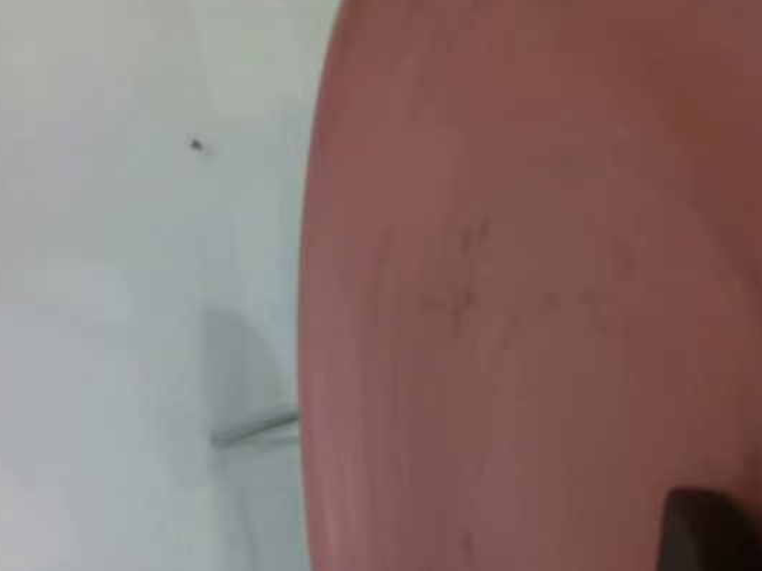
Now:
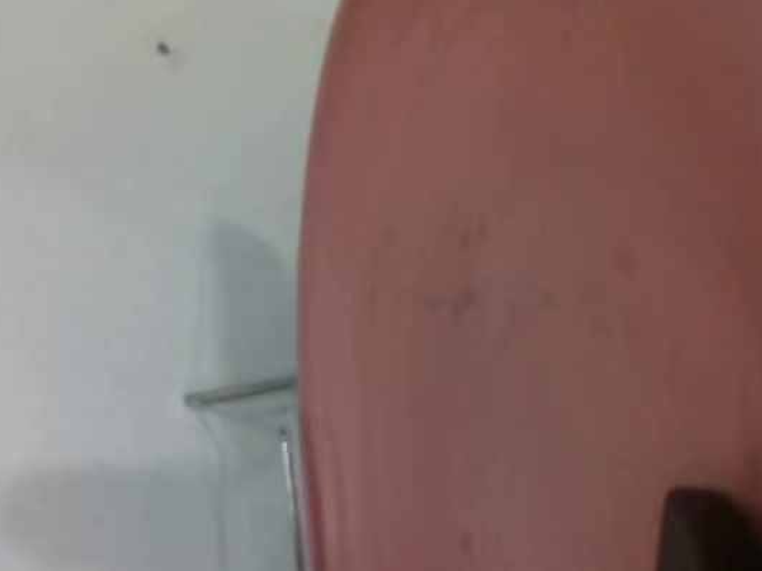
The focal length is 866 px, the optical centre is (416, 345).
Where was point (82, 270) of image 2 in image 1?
[151, 340]
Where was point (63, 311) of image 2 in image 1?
[141, 378]
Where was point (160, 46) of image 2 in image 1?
[194, 142]
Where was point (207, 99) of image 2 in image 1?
[236, 182]
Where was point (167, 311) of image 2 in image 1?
[227, 367]
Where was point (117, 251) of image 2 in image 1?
[179, 321]
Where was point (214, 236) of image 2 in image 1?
[258, 297]
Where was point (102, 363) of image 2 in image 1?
[178, 418]
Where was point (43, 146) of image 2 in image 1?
[106, 239]
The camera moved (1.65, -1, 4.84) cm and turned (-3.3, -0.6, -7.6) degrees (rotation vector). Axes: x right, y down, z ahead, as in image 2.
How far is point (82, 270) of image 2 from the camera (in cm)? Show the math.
Match in image 1: (151, 340)
Lens distortion: small
Corrected for the turn = (151, 340) rotated by (3.3, 0.6, 7.6) degrees = (166, 256)
Parallax in x = 166 - 82 = 84 px
Pixels from centre = 166 - 416 = -250 px
Depth = (focal length * move right - pixels from centre * move ahead) / parallax = (866 * 1.65 - (-250) * 4.84) / 84 = (1428.9 - (-1210)) / 84 = 2638.9 / 84 = 31.4 cm
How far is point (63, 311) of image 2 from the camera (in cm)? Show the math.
Match in image 1: (141, 378)
Lens distortion: small
Corrected for the turn = (141, 378) rotated by (3.3, 0.6, 7.6) degrees = (152, 292)
Parallax in x = 152 - 63 = 89 px
Pixels from centre = 152 - 416 = -264 px
Depth = (focal length * move right - pixels from centre * move ahead) / parallax = (866 * 1.65 - (-264) * 4.84) / 89 = (1428.9 - (-1277.76)) / 89 = 2706.66 / 89 = 30.4 cm
